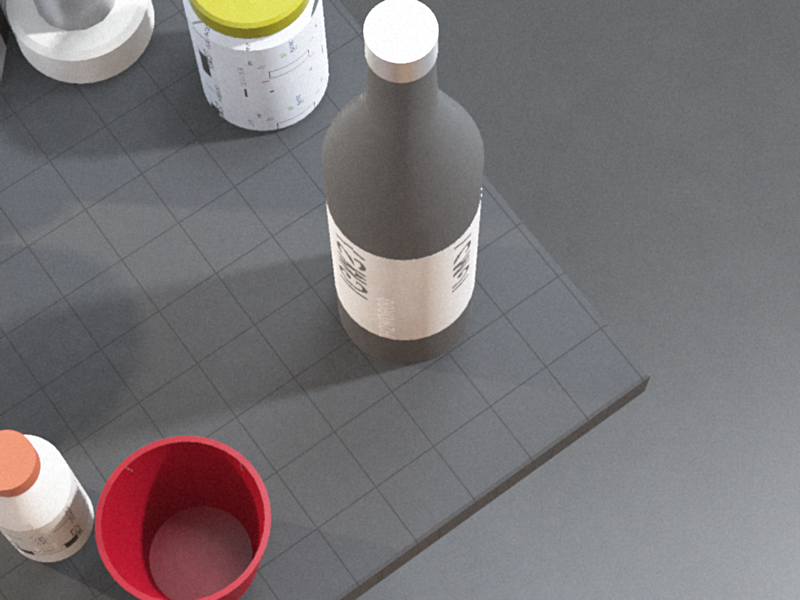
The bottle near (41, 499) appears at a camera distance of 86.1 cm.
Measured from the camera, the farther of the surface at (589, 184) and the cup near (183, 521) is the surface at (589, 184).
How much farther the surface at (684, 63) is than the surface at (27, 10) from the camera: 96.6 cm.
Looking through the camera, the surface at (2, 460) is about 84.3 cm away.
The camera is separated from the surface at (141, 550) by 92.4 cm.
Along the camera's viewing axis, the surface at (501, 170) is 194.4 cm out.
